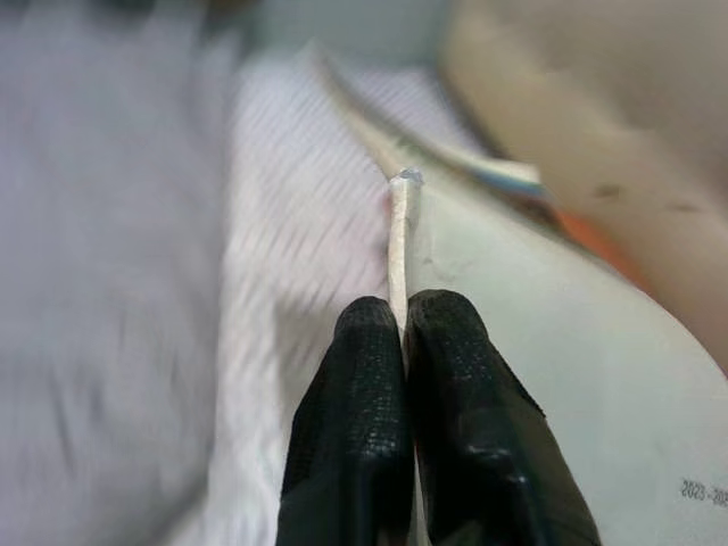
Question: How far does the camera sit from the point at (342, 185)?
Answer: about 64.0 centimeters

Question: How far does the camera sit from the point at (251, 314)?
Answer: about 47.7 centimeters

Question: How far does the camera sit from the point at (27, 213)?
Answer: about 51.8 centimeters

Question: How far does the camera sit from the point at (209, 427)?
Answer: about 37.3 centimeters

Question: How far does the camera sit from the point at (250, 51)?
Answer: about 83.2 centimeters

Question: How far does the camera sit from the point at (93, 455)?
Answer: about 33.4 centimeters

